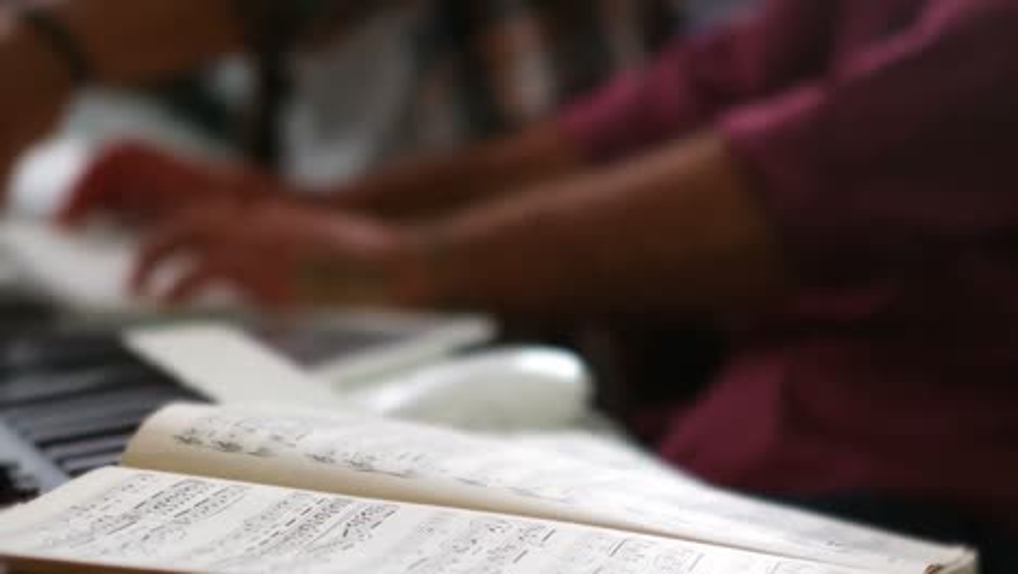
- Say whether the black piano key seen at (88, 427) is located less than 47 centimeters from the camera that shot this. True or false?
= False.
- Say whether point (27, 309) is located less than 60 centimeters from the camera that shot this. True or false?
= False.
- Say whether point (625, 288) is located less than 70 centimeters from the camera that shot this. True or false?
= False.
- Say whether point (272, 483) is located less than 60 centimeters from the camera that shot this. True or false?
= False.
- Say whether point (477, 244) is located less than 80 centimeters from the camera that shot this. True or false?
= False.
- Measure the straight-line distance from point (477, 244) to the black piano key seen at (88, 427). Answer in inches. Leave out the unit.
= 18.0
